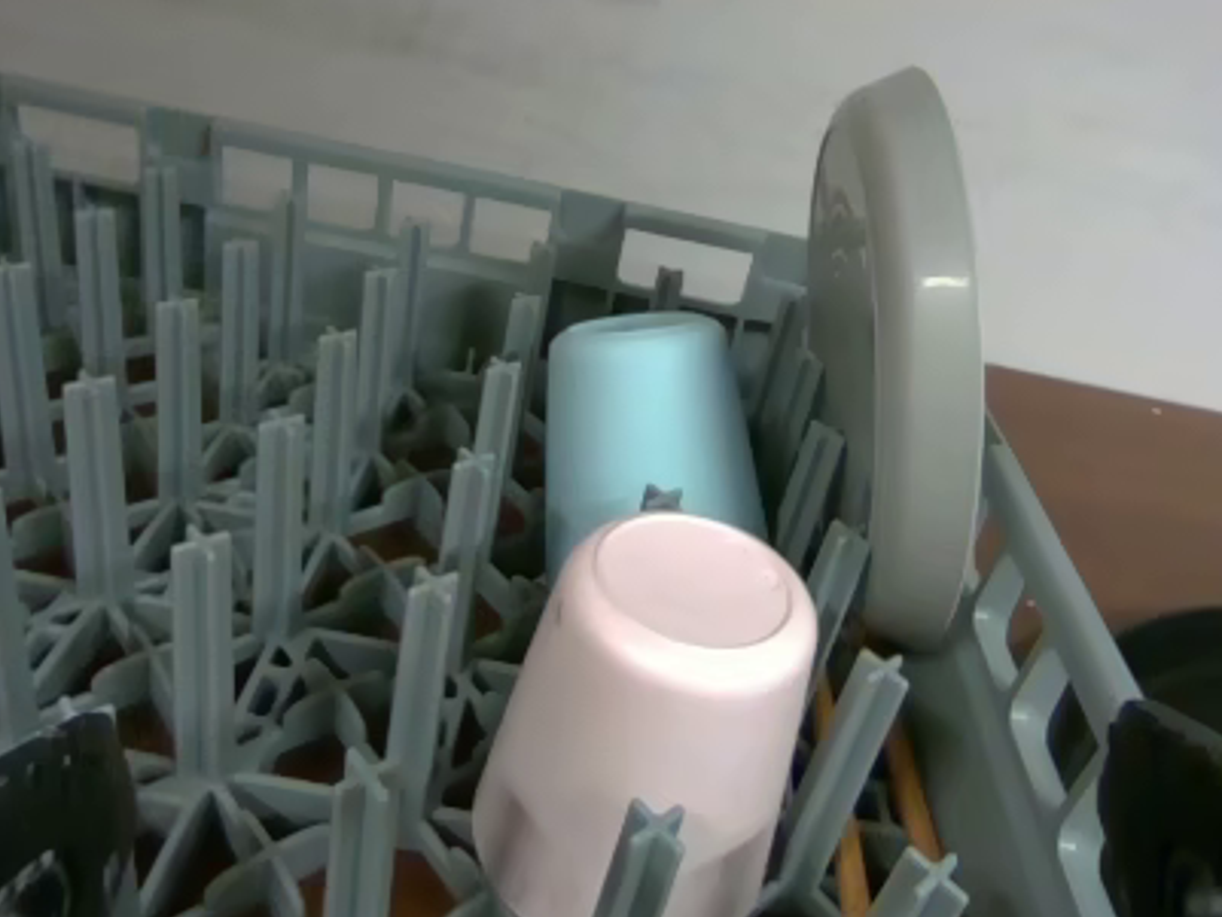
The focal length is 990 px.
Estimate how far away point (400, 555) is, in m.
0.354
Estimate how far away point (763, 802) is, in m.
0.220
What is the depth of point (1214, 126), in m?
0.560
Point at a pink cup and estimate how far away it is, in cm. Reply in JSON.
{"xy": [656, 714], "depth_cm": 20.3}
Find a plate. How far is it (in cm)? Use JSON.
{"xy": [897, 351], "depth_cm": 25.3}
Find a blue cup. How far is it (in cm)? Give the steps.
Location: (647, 428)
Opposite edges: (547, 453), (745, 418)
Size in pixels = sqrt((745 - 547)**2 + (453 - 418)**2) = 201 px
Actual size ~ 6.4 cm
Distance from the camera = focal length * actual size / size in pixels = 990 * 6.4 / 201 = 31.5 cm
